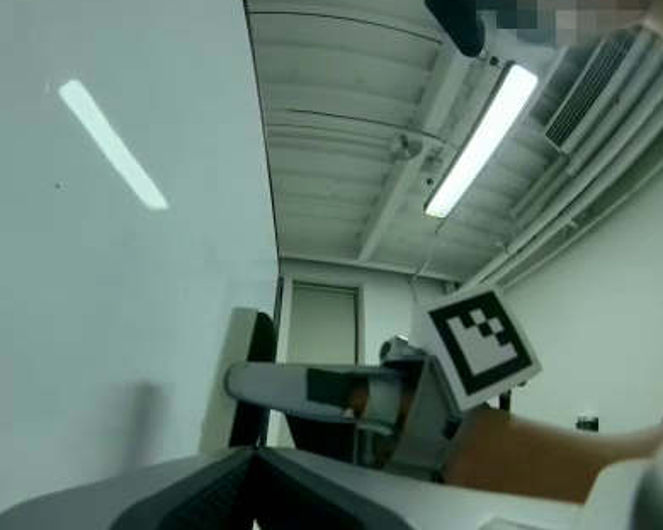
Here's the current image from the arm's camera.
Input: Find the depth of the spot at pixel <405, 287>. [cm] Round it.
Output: About 253 centimetres
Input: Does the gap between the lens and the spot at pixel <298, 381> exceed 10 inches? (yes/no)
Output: No
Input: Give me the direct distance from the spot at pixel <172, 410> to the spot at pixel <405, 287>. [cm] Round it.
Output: About 252 centimetres
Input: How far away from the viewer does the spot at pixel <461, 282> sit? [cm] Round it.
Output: About 254 centimetres
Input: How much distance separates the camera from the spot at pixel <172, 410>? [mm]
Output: About 159 millimetres
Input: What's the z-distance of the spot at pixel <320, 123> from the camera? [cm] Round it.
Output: About 158 centimetres
